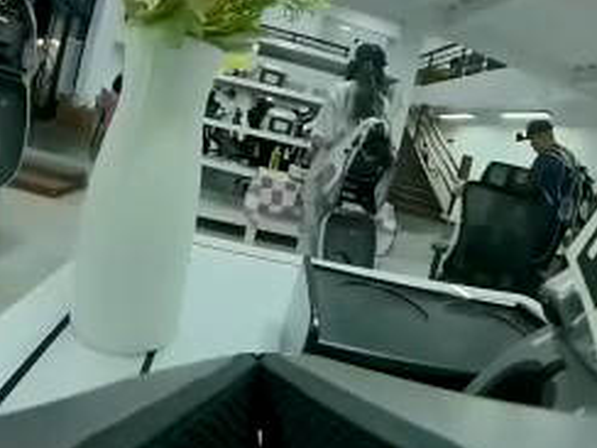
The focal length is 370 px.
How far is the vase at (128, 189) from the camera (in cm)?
26.7
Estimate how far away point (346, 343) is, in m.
0.221
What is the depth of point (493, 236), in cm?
192.1
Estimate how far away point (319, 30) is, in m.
3.942
